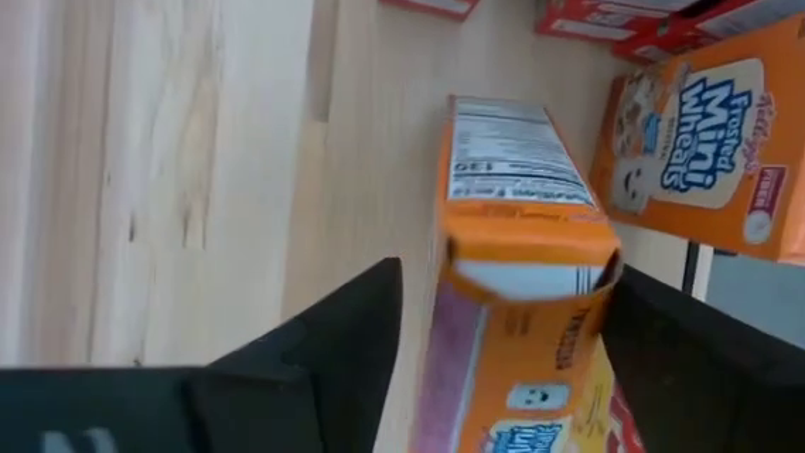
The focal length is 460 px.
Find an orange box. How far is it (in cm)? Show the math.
Location: (750, 160)
Endpoints: (741, 252), (779, 23)
Size in pixels = sqrt((779 - 741)^2 + (252 - 23)^2) = 232 px
Physical size: about 6.9 cm
Distance = focal length * physical size / size in pixels = 460 * 6.9 / 232 = 13.7 cm
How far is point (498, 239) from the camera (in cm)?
8.6
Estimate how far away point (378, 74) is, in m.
0.216
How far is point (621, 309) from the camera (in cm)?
9.1
